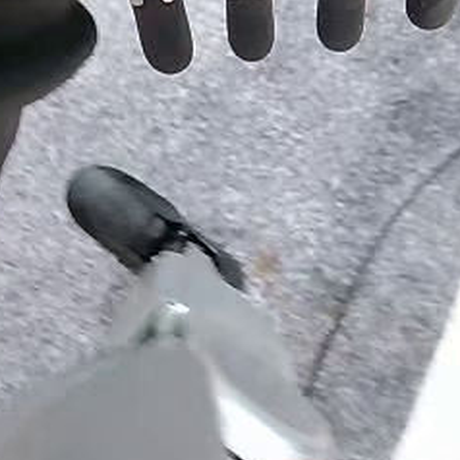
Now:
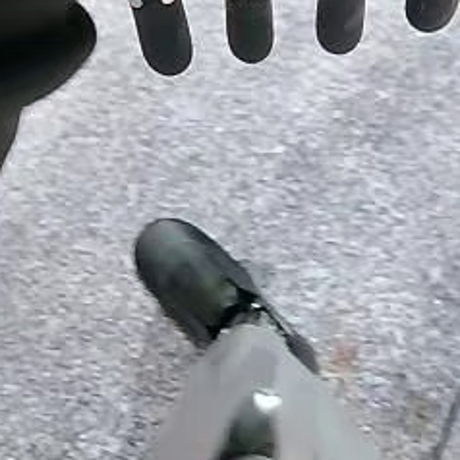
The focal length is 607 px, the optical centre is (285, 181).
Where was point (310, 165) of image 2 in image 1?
[213, 103]
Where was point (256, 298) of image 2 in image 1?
[182, 226]
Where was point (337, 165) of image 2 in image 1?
[237, 99]
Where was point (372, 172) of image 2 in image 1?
[269, 102]
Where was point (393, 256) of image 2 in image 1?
[298, 172]
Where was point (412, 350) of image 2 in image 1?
[324, 247]
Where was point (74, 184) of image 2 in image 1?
out of view
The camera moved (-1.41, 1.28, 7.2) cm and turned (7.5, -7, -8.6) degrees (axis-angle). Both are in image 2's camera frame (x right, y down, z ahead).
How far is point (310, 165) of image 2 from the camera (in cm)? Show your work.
In image 1: (213, 103)
Lens distortion: small
Corrected for the turn = (213, 103) rotated by (-7.5, 7, 8.6) degrees = (294, 179)
Disparity in x = 294 − 310 = -16 px
Pixels from centre = 294 − 285 = 9 px
Depth = (focal length × move right − pixels from centre × move ahead) / disparity = (607 × (-1.41) − 9 × 7.2) / (-16) = (-855.87 − 64.8) / (-16) = -920.67 / (-16) = 57.5 cm
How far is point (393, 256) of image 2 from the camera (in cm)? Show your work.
In image 1: (298, 172)
Lens distortion: small
Corrected for the turn = (298, 172) rotated by (-7.5, 7, 8.6) degrees = (368, 260)
Disparity in x = 368 − 393 = -25 px
Pixels from centre = 368 − 285 = 83 px
Depth = (focal length × move right − pixels from centre × move ahead) / disparity = (607 × (-1.41) − 83 × 7.2) / (-25) = (-855.87 − 597.6) / (-25) = -1453.47 / (-25) = 58.1 cm
